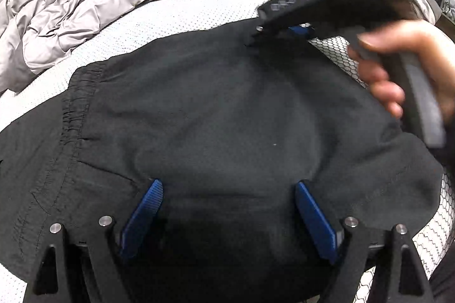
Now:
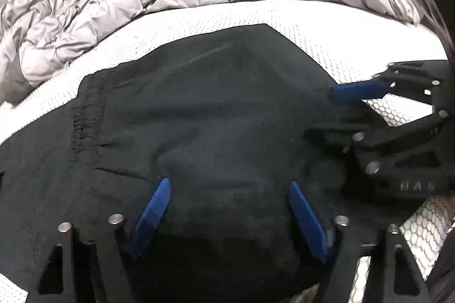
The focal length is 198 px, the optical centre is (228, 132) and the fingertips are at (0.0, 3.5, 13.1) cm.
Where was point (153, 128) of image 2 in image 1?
[140, 124]
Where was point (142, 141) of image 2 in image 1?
[127, 137]
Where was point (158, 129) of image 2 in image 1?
[145, 125]
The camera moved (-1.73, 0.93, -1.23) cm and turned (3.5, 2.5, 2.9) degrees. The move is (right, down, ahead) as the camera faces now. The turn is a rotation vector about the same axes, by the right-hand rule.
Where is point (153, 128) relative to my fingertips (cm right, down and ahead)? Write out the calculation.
Same point in image 1: (140, 124)
Lens distortion: too large to triangulate
Depth ≈ 15.0 cm
Right of the camera ≈ -5.9 cm
Down from the camera ≈ -0.3 cm
Offset = (right, down, depth) - fingertips = (-5.9, -0.3, 15.0) - (0.0, 3.5, 13.1) = (-5.9, -3.8, 1.9) cm
Between the fingers? no
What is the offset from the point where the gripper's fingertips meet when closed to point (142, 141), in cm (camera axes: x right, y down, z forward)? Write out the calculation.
Same point in image 1: (127, 137)
Lens distortion: too large to triangulate
Depth ≈ 14.5 cm
Right of the camera ≈ -6.8 cm
Down from the camera ≈ 0.7 cm
Offset = (right, down, depth) - fingertips = (-6.8, 0.7, 14.5) - (0.0, 3.5, 13.1) = (-6.8, -2.8, 1.4) cm
Between the fingers? no
